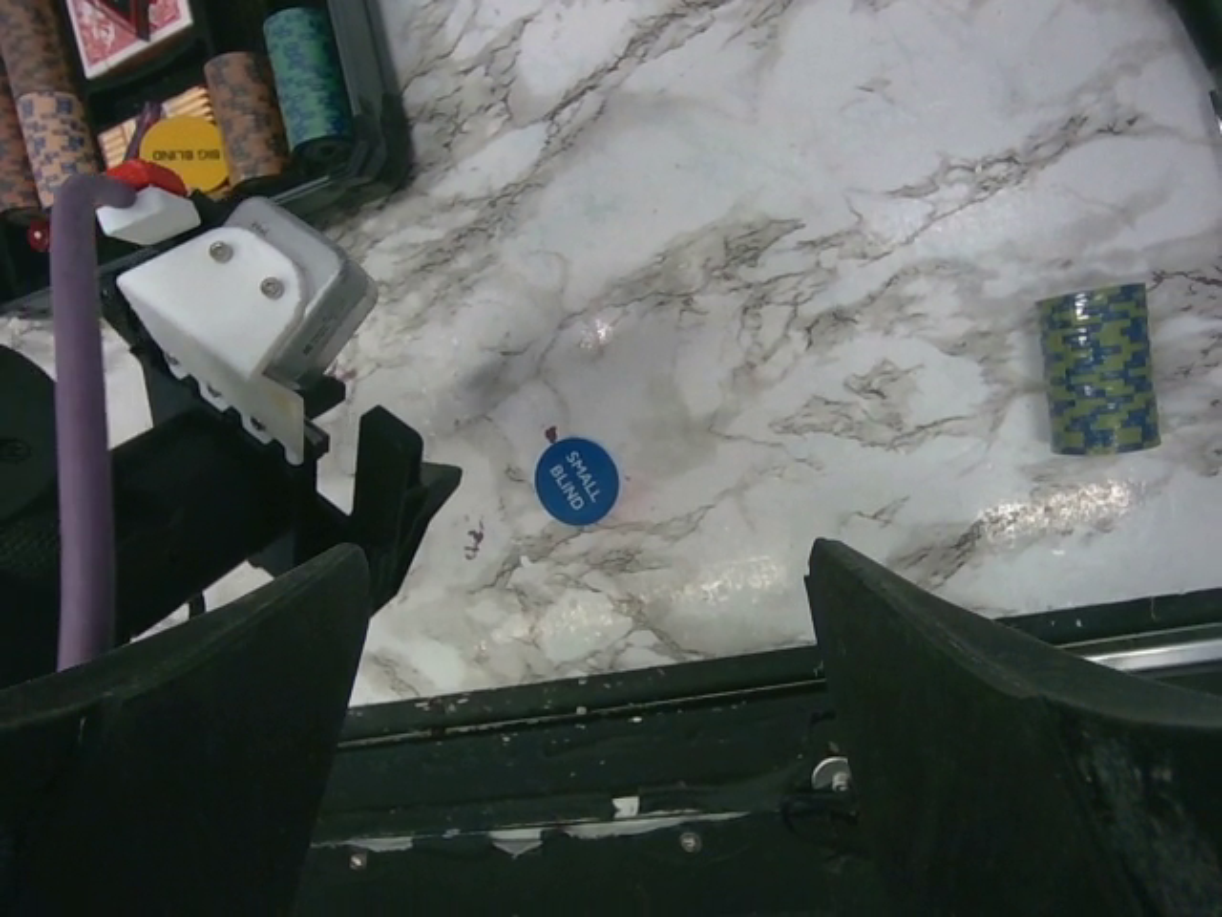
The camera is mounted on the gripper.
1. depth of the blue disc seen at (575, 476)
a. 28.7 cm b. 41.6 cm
b
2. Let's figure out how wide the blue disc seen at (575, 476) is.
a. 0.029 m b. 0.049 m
b
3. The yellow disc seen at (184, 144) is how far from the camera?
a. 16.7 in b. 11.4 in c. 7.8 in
a
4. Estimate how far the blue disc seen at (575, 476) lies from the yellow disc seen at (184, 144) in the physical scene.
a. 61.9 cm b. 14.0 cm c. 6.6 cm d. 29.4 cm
d
